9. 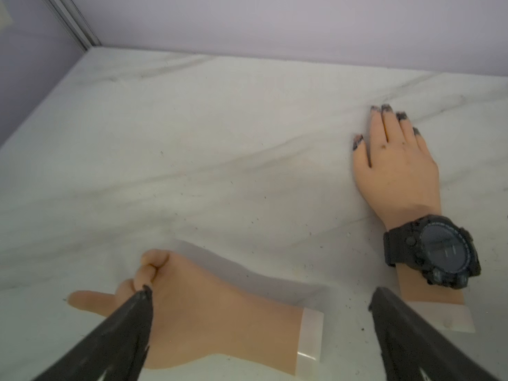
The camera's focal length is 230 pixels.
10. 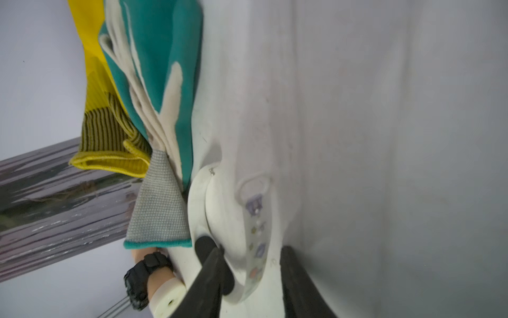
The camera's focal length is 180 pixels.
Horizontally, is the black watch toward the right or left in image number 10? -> Left.
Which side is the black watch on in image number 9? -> Right.
